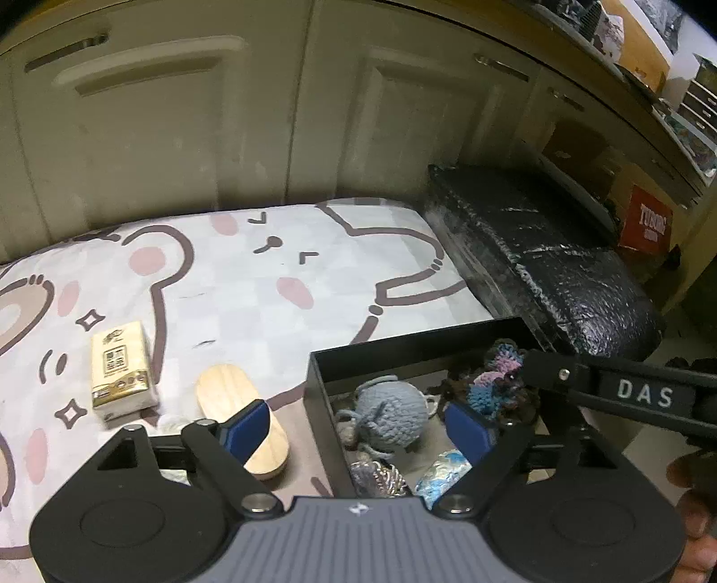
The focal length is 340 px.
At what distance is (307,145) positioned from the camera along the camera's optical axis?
1.283ft

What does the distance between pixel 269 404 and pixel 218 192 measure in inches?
11.63

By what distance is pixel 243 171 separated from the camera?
1.267ft

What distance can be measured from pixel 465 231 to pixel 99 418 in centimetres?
44.3

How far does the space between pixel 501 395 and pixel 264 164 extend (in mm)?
381

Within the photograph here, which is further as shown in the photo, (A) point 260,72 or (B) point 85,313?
(A) point 260,72

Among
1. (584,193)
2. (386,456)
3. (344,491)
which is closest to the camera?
(344,491)

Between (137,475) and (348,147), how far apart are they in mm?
448

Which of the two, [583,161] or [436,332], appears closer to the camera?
[436,332]

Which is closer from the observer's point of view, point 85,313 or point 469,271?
point 85,313

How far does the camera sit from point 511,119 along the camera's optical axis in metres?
0.440

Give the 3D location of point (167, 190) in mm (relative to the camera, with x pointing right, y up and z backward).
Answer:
(-247, 172, -361)

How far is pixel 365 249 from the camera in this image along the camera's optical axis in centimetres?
40.6

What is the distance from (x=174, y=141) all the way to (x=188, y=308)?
0.210 meters

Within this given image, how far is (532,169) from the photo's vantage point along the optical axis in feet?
1.675

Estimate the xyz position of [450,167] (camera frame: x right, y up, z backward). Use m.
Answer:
(0.139, 0.238, -0.463)

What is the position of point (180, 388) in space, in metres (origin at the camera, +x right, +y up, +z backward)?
(-0.149, -0.053, -0.250)

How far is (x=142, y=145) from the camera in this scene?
30.0cm

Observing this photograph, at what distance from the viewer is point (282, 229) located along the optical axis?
396mm

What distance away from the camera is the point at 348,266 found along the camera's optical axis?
382 millimetres

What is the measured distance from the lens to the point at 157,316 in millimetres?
287

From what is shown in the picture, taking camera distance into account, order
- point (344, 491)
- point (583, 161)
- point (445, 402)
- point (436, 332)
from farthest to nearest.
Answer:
point (583, 161) > point (445, 402) > point (436, 332) > point (344, 491)

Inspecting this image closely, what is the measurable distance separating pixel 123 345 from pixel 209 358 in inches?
3.15
